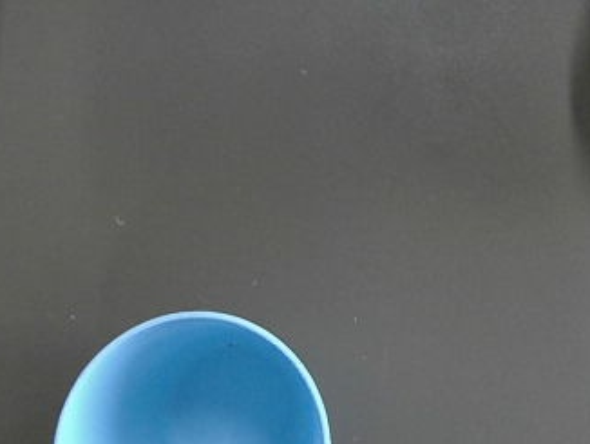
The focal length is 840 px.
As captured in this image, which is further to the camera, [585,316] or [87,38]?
[87,38]

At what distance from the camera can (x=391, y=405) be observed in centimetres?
31.5

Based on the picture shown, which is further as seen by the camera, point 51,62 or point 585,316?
point 51,62

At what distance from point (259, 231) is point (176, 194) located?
0.116ft

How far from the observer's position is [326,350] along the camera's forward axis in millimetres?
319

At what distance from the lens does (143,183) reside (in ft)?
1.081

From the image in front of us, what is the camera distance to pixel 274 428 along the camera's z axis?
1.037 ft

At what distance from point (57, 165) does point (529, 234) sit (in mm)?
185

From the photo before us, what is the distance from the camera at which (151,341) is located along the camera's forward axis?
26.0 centimetres

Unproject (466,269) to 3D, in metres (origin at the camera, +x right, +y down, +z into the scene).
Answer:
(0.065, 0.018, 0.316)

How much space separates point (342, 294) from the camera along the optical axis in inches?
12.58

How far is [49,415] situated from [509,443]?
0.171 meters

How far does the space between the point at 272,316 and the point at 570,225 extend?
119mm

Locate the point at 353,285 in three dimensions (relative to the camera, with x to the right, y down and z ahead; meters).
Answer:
(0.022, 0.024, 0.320)

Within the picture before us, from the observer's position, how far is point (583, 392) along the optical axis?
0.309 m

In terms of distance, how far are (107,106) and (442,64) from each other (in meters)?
0.133

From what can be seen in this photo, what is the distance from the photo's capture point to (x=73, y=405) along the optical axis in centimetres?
24.4

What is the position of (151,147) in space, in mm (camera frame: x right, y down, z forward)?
(-56, -29, 330)

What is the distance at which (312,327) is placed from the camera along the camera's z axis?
0.320 metres
